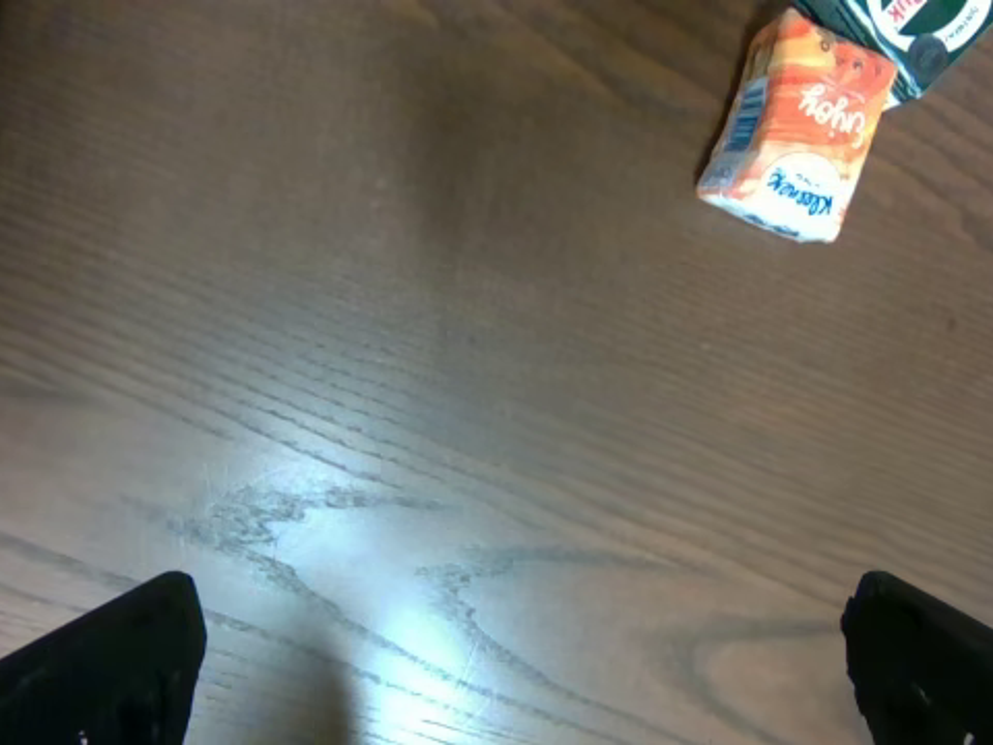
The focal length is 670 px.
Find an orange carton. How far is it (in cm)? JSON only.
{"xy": [783, 174], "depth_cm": 25.1}
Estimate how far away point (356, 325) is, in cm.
26.7
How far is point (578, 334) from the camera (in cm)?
28.2
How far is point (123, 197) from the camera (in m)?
0.248
